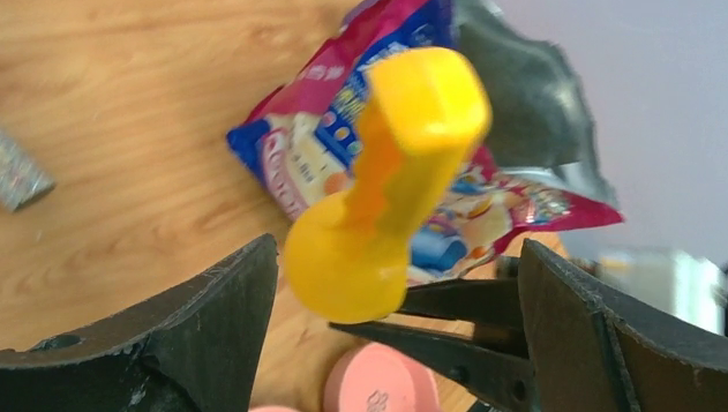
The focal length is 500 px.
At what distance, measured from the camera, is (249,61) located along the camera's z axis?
2.029ft

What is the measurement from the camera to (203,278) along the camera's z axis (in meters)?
0.11

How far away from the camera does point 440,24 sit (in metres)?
0.38

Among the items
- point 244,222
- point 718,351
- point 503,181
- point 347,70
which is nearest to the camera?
point 718,351

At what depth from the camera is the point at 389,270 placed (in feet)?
0.66

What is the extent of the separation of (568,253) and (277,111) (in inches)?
25.06

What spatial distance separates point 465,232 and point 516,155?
0.288 ft

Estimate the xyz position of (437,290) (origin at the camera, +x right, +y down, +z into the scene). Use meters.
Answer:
(0.035, 0.039, 0.231)

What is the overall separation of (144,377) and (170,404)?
0.036ft

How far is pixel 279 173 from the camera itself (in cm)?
51.7

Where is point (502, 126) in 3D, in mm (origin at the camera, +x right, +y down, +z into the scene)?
(132, -76, 465)

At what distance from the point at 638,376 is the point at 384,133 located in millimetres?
70

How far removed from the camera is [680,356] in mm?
66

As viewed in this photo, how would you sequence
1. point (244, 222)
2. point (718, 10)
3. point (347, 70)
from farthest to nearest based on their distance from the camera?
point (718, 10) → point (244, 222) → point (347, 70)

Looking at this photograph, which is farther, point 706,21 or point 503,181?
point 706,21

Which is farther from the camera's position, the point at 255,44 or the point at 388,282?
the point at 255,44

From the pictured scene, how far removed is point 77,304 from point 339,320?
334mm

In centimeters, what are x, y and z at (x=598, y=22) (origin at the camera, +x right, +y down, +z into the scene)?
(36.1, -28.3, 73.1)

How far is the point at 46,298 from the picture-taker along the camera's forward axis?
1.453 ft

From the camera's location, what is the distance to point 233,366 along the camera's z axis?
0.11 m

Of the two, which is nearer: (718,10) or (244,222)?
(244,222)

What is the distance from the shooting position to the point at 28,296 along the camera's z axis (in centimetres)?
43.7

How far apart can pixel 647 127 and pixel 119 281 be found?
74.2 centimetres
